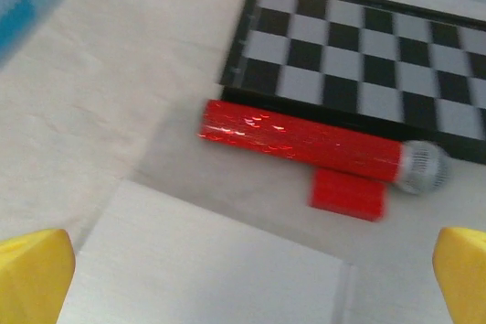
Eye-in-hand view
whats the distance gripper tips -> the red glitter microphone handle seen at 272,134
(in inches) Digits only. 9.1
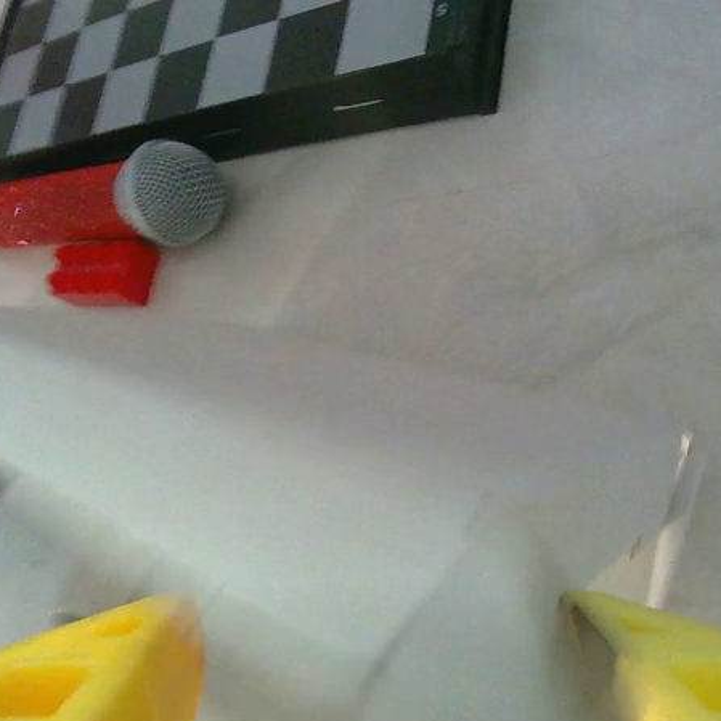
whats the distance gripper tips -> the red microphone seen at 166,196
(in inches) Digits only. 10.3
